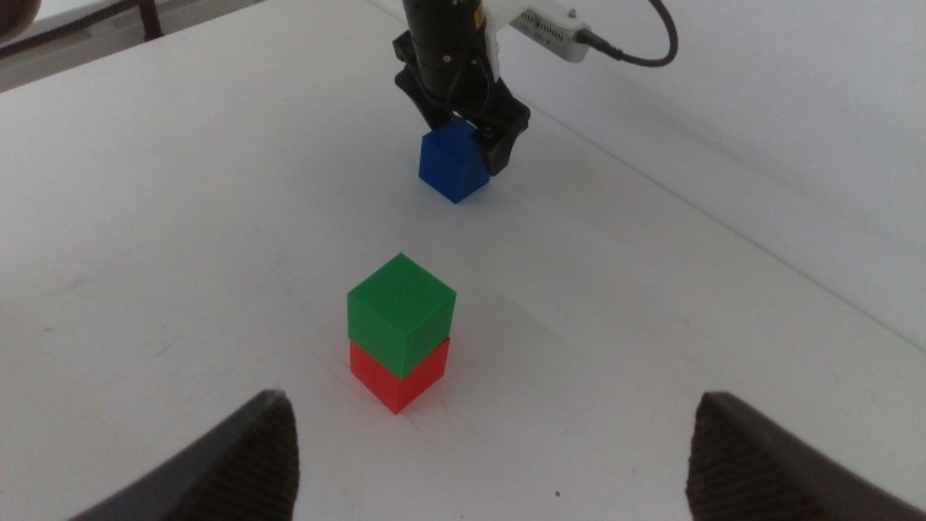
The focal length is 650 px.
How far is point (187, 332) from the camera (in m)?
0.495
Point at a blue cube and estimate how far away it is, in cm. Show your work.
Position in the image: (452, 168)
Edges: (435, 129), (468, 195)
Apparent span = sqrt((468 - 435)**2 + (195 - 129)**2) = 74 px
Real span ~ 6.8 cm
Depth = focal length * real span / apparent span = 650 * 6.8 / 74 = 59.7 cm
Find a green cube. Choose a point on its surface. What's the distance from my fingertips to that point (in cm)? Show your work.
Where the fingertips would meet: at (499, 433), depth ~ 11.9 cm
Green cube: at (400, 303), depth ~ 41.4 cm
Ahead = object depth - fingertip depth = 41.4 - 11.9 = 29.5 cm
Right of the fingertips ~ -4.7 cm
Down from the fingertips ~ -0.4 cm
Total distance = sqrt(ahead**2 + right**2 + down**2) = sqrt(29.5**2 + (-4.7)**2 + (-0.4)**2) = 29.9 cm
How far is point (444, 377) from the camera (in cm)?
50.1
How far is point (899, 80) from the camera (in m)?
0.494
